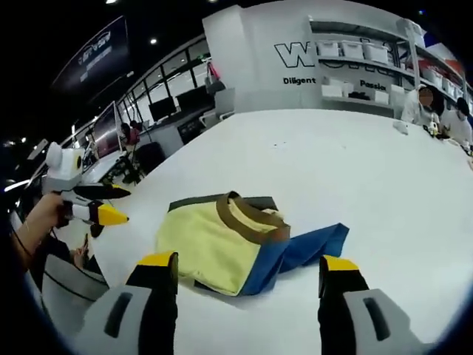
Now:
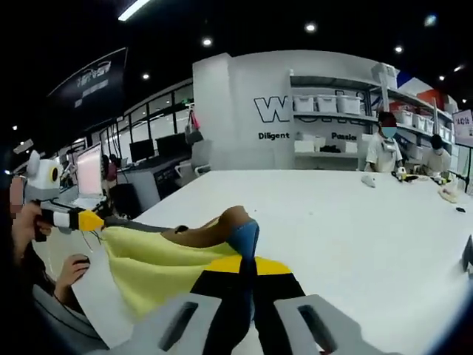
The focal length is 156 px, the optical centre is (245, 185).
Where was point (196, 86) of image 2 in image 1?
[211, 40]
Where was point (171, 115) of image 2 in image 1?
[188, 72]
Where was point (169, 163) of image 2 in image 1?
[192, 114]
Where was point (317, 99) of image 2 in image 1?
[342, 45]
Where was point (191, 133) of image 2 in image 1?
[212, 84]
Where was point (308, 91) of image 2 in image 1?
[331, 37]
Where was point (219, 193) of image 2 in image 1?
[245, 131]
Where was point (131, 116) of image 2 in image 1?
[146, 81]
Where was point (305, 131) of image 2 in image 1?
[332, 76]
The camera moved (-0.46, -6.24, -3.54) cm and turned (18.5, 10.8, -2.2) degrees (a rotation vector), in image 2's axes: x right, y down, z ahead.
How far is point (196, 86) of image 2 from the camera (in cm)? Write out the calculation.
Match in image 1: (211, 40)
Lens distortion: too large to triangulate
Depth ≈ 232.6 cm
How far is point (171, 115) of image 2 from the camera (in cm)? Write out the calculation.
Match in image 1: (188, 72)
Lens distortion: too large to triangulate
Depth ≈ 331.8 cm
